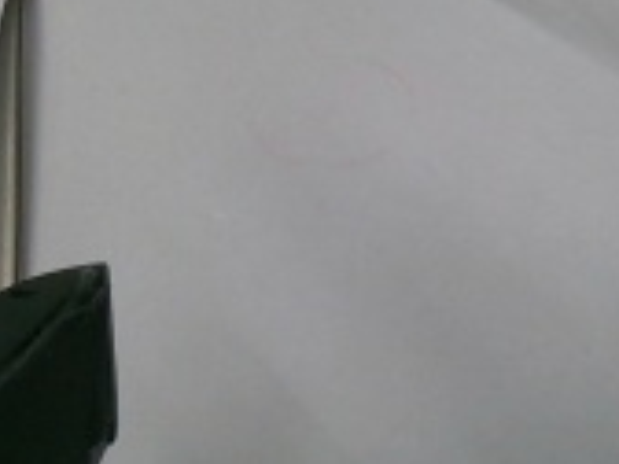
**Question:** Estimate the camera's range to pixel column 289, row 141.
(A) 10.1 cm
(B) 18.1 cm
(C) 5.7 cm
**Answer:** B

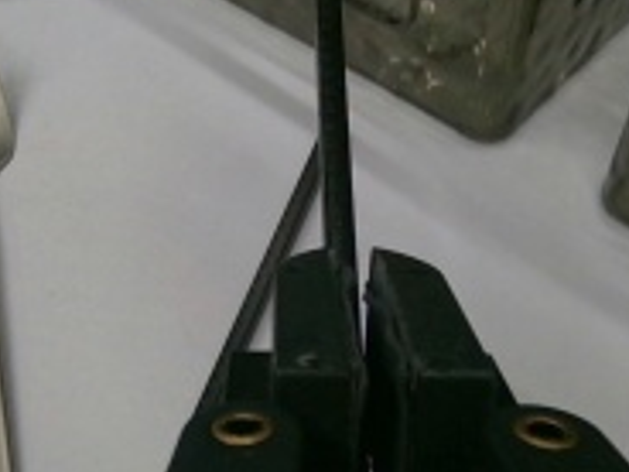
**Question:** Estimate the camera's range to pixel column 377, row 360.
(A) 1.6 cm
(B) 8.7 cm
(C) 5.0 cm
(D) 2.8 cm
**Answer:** B

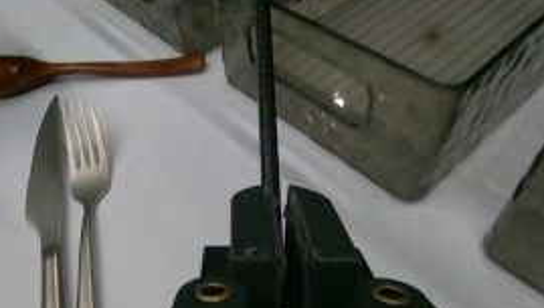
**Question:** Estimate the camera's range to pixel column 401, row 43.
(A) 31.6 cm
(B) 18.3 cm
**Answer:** A

